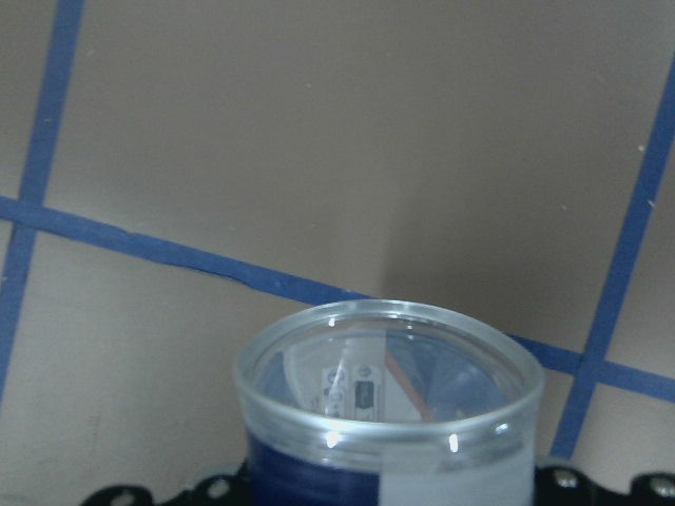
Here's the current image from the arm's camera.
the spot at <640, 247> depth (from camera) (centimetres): 20.2
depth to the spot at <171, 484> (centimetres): 20.7
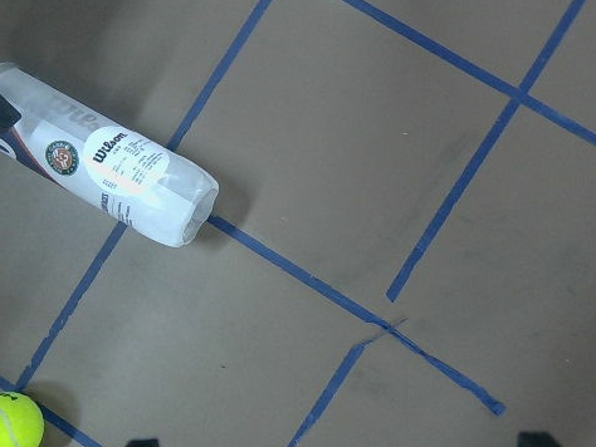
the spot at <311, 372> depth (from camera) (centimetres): 52.1
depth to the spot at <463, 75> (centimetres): 52.9
